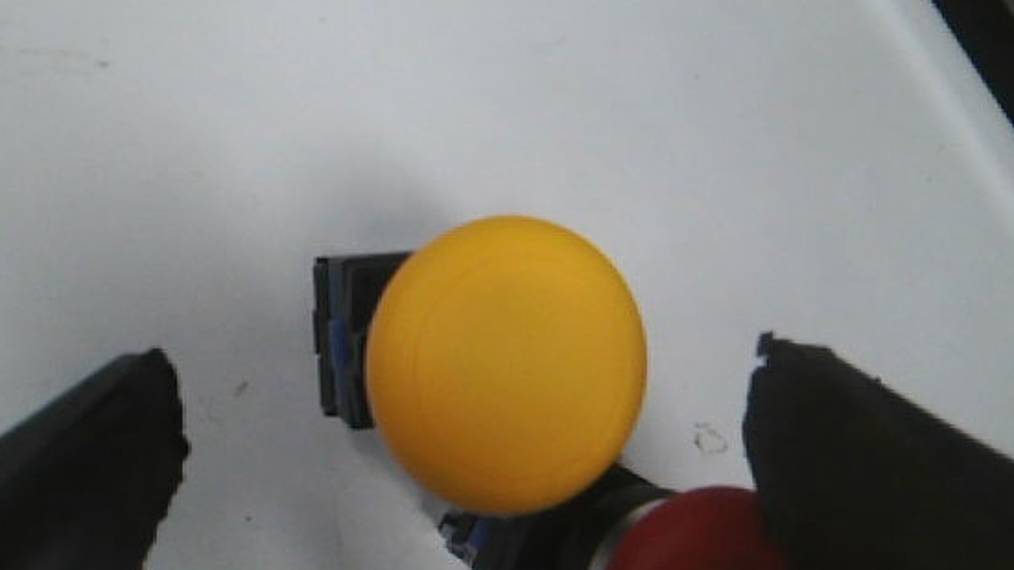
Q1. How wide does the yellow button measure?
A) 27.3 centimetres
B) 3.8 centimetres
C) 7.3 centimetres
D) 14.1 centimetres
A1. B

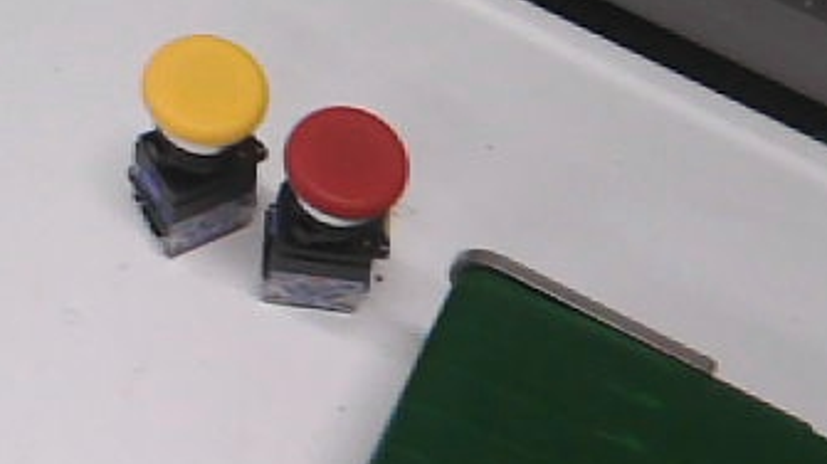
Q2. How wide does the red button located at (346, 161) measure?
A) 13.0 centimetres
B) 3.6 centimetres
C) 6.8 centimetres
D) 1.9 centimetres
A2. B

